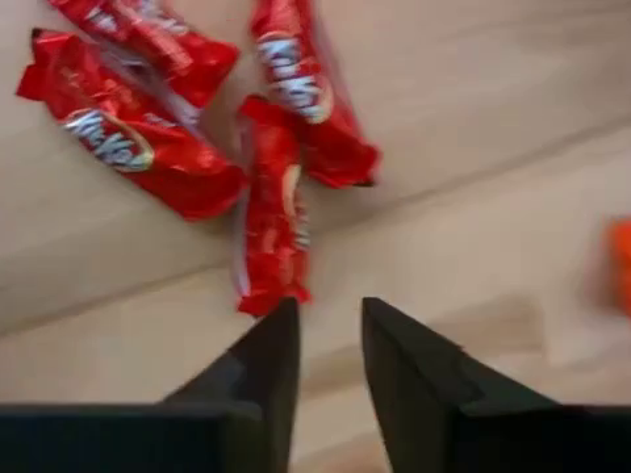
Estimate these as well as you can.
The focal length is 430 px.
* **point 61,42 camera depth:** 14 cm
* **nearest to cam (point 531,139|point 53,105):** point 53,105
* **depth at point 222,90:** 17 cm
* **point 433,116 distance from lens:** 18 cm
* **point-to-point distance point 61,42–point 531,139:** 19 cm
